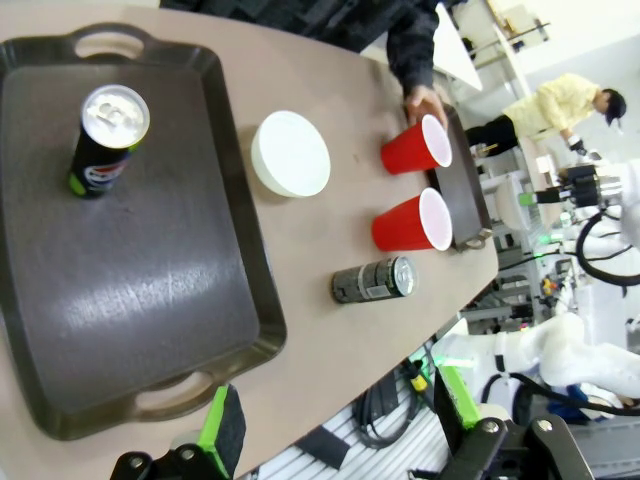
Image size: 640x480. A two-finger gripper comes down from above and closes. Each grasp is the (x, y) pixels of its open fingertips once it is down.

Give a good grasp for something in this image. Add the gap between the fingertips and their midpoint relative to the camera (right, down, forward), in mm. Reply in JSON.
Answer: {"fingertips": [[381, 253], [390, 306]], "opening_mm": 68, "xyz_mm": [85, 43, 455]}

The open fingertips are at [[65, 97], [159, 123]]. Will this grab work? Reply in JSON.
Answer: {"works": true}

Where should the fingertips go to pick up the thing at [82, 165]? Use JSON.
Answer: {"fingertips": [[67, 115], [145, 154]]}

